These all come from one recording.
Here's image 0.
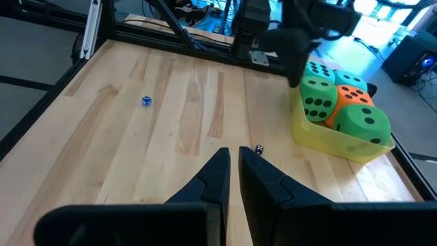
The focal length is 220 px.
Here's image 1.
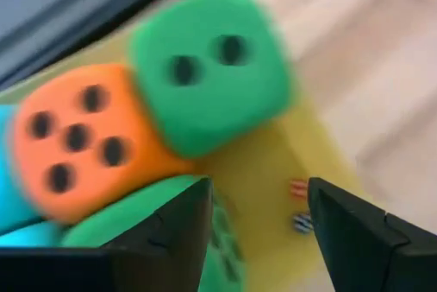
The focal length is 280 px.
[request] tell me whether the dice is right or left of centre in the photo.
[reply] left
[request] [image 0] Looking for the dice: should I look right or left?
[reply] right
